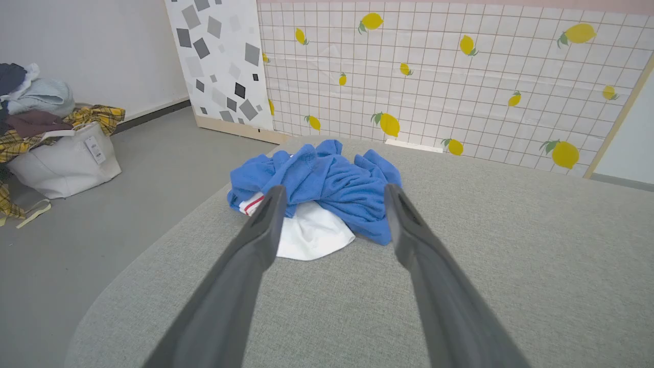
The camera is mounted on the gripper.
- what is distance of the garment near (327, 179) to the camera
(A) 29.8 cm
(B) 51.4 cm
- A
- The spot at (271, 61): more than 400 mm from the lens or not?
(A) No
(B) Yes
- B
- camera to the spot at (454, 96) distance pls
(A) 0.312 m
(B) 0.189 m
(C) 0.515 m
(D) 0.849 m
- D
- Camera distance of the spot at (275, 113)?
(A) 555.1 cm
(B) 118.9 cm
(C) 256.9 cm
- B
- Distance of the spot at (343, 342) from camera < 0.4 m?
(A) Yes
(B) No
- A
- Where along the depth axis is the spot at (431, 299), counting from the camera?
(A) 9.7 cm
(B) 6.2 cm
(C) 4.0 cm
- B
